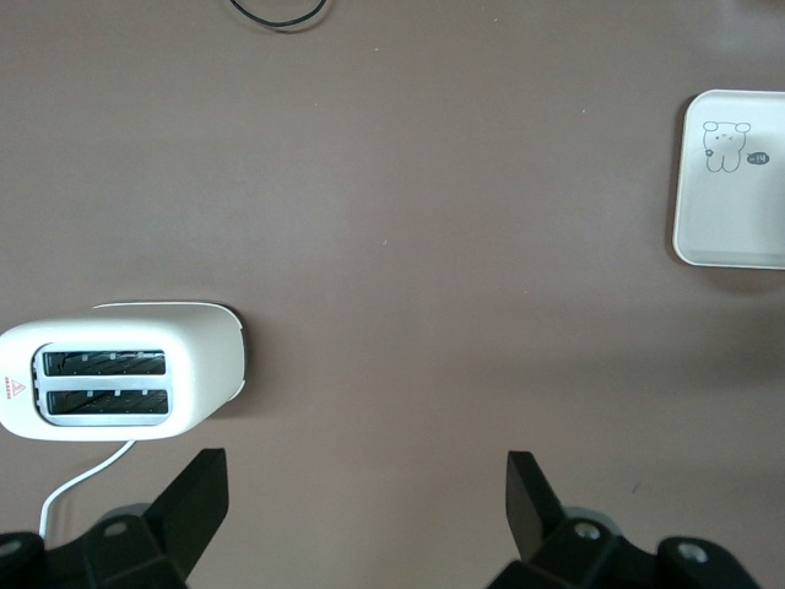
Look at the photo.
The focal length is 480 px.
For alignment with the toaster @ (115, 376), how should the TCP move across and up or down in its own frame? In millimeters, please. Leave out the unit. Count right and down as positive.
[-284, 47]
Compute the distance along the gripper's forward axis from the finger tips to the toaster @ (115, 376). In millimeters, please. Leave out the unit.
327
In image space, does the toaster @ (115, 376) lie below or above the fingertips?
above
